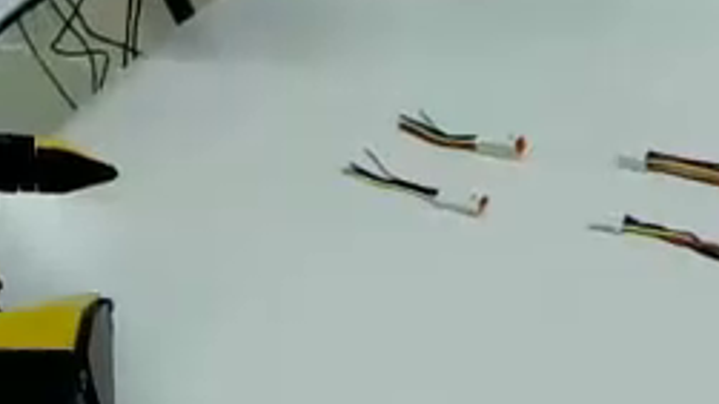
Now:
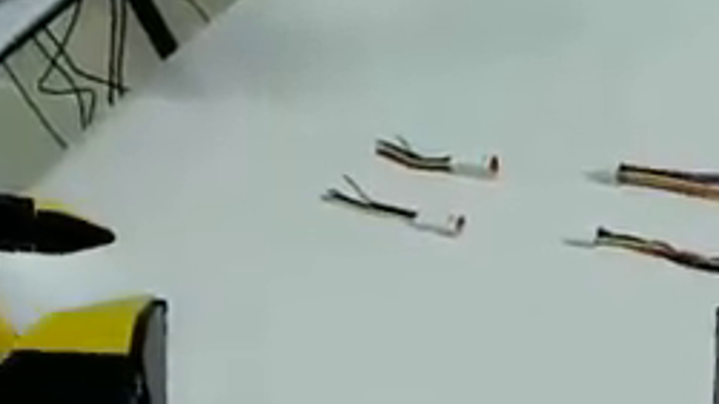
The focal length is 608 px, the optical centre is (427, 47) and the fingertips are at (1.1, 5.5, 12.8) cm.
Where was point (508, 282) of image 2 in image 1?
[531, 266]
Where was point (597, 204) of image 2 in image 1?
[624, 191]
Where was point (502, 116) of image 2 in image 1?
[527, 96]
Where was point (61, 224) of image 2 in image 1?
[63, 162]
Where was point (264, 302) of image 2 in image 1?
[275, 275]
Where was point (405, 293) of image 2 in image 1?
[424, 273]
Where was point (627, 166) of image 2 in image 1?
[655, 153]
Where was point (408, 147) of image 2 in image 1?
[431, 123]
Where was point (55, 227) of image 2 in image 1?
[58, 165]
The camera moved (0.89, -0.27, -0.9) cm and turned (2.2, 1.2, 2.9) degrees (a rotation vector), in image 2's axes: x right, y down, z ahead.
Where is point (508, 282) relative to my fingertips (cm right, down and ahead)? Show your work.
Match in image 1: (531, 266)
Lens distortion: too large to triangulate
Depth ≈ 26.4 cm
Right of the camera ≈ 3.7 cm
Down from the camera ≈ 10.8 cm
From the fingertips = (right, down, depth) - fingertips = (3.7, 10.8, 26.4) - (1.1, 5.5, 12.8) = (2.6, 5.3, 13.6) cm
If I closed now, would that point be between the fingertips? no
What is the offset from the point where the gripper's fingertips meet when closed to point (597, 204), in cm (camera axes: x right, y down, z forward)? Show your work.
Match in image 1: (624, 191)
Lens distortion: too large to triangulate
Depth ≈ 28.5 cm
Right of the camera ≈ 8.4 cm
Down from the camera ≈ 7.8 cm
From the fingertips = (right, down, depth) - fingertips = (8.4, 7.8, 28.5) - (1.1, 5.5, 12.8) = (7.3, 2.3, 15.7) cm
If I closed now, would that point be between the fingertips? no
